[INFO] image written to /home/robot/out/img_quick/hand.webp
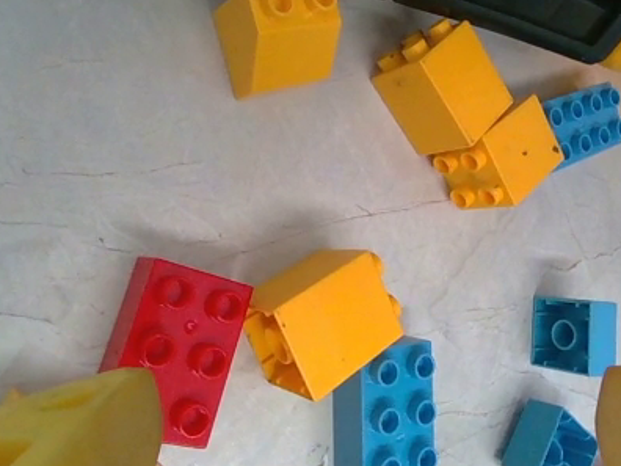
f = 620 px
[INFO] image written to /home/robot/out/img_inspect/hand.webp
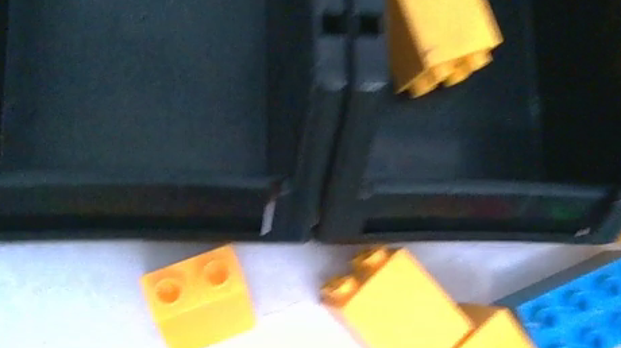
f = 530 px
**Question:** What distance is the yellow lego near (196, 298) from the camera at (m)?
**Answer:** ~0.173 meters.

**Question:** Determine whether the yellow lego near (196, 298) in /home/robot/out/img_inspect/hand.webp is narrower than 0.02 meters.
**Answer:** No.

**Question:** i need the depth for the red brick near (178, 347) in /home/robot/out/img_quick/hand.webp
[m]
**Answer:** ~0.173 meters.

